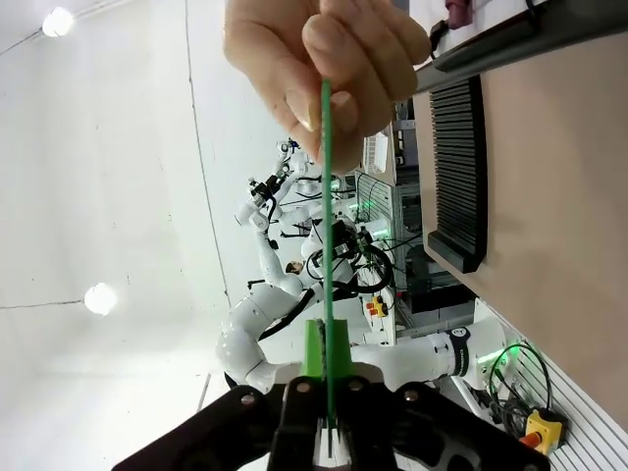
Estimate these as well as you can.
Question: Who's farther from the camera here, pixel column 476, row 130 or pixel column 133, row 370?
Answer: Pixel column 133, row 370

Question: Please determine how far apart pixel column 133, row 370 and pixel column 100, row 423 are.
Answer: 1.03 meters

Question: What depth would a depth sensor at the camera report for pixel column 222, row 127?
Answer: 4.75 meters

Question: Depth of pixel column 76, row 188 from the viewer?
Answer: 4.63 meters

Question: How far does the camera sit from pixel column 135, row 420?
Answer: 3.23 meters

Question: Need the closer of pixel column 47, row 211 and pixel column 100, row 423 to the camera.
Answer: Pixel column 100, row 423

